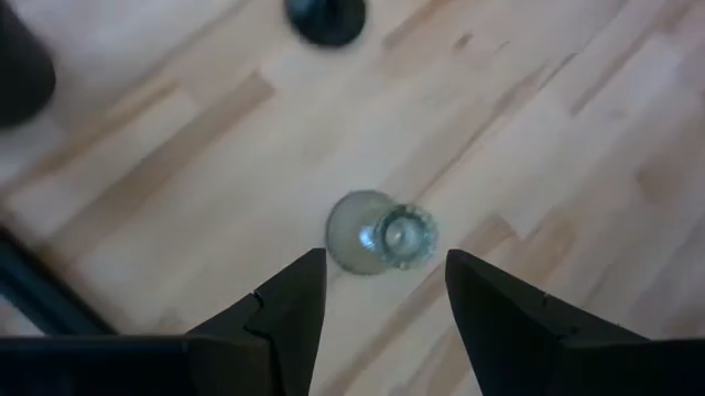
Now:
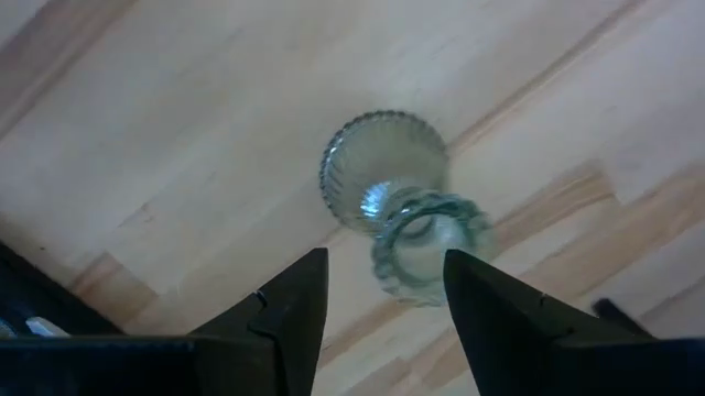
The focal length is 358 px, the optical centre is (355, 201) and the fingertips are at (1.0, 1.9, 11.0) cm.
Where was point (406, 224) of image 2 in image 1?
[386, 228]
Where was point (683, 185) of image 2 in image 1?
[555, 223]
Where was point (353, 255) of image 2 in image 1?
[352, 291]
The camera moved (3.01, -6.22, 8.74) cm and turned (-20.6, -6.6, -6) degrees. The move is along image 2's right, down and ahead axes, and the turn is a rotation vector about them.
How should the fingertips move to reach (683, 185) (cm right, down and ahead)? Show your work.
In image 1: (555, 223)
Lens distortion: small
With the camera's turn undone = (555, 223) rotated by (20.6, 6.6, 6) degrees = (625, 114)
Disparity in y = 114 - 185 = -71 px
Pixels from centre = 114 - 201 = -87 px
Depth = (focal length * move down - pixels from centre * move ahead) / disparity = (358 * (-6.22) - (-87) * 8.74) / (-71) = (-2226.76 - (-760.38)) / (-71) = -1466.38 / (-71) = 20.7 cm
Right of the camera: about 19.2 cm
Down from the camera: about -0.9 cm
From the fingertips = (right, down, depth) - fingertips = (19.2, -0.9, 20.7) - (1.0, 1.9, 11.0) = (18.2, -2.8, 9.7) cm
Would the fingertips close on that exact spot? no
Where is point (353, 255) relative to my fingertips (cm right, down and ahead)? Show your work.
In image 1: (352, 291)
Lens distortion: small
With the camera's turn undone = (352, 291) rotated by (20.6, 6.6, 6) degrees = (391, 162)
Disparity in y = 162 - 255 = -93 px
Pixels from centre = 162 - 201 = -39 px
Depth = (focal length * move down - pixels from centre * move ahead) / disparity = (358 * (-6.22) - (-39) * 8.74) / (-93) = (-2226.76 - (-340.86)) / (-93) = -1885.9 / (-93) = 20.3 cm
Right of the camera = (x - centre x) * depth / focal length = (353 - 355) * 20.3 / 358 = -0.1 cm
Down from the camera = (y - centre y) * depth / focal length = (255 - 201) * 20.3 / 358 = 3.1 cm
From the fingertips = (right, down, depth) - fingertips = (-0.1, 3.1, 20.3) - (1.0, 1.9, 11.0) = (-1.1, 1.2, 9.3) cm
Would the fingertips close on that exact spot? no
